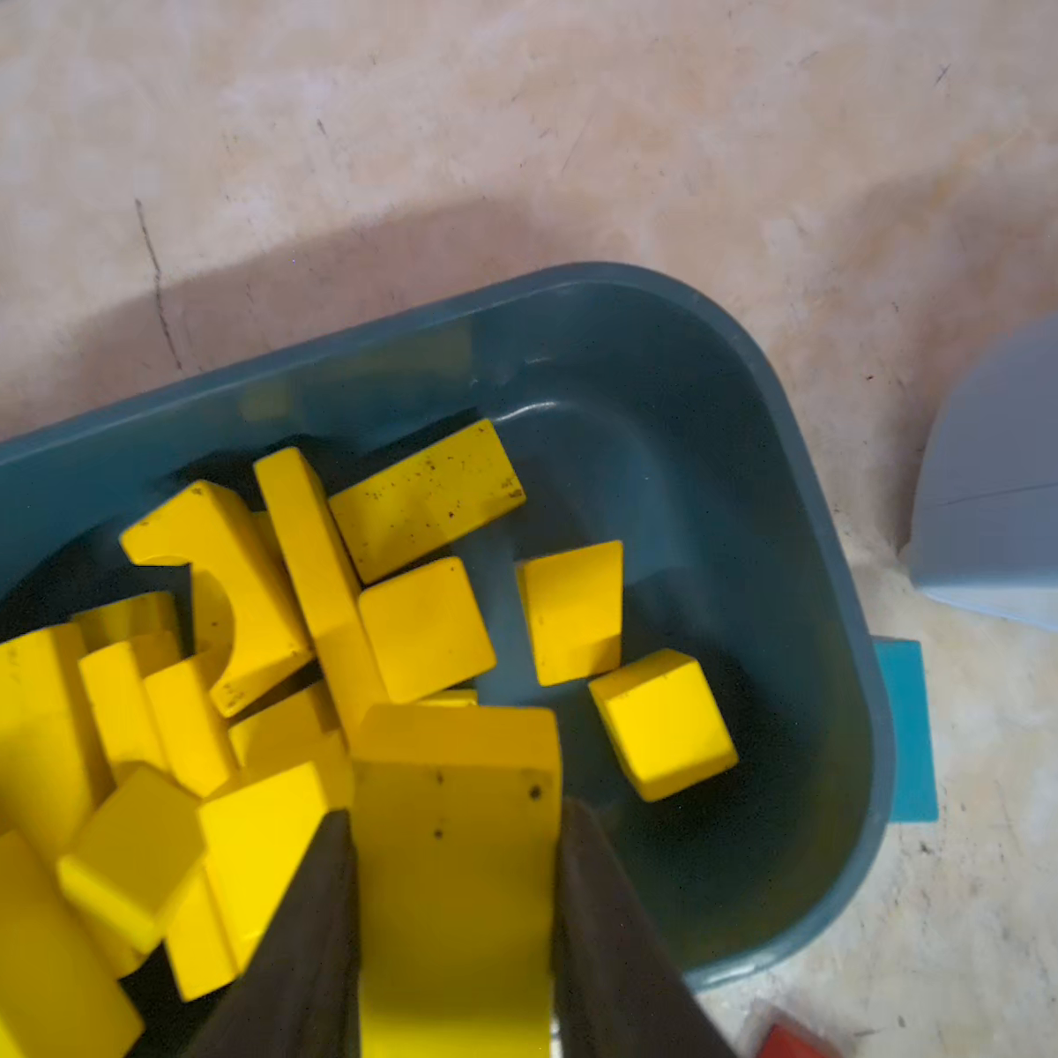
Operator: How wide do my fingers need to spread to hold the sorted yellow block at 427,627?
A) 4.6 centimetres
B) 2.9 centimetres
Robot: B
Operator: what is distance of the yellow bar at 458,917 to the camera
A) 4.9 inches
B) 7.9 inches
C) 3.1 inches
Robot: C
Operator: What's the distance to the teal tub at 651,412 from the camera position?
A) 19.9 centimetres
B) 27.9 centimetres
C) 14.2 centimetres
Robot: A
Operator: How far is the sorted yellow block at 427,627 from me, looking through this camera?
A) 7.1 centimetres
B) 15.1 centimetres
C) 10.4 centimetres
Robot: B
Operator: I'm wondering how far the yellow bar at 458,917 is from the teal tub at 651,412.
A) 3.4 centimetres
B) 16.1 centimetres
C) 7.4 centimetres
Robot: B
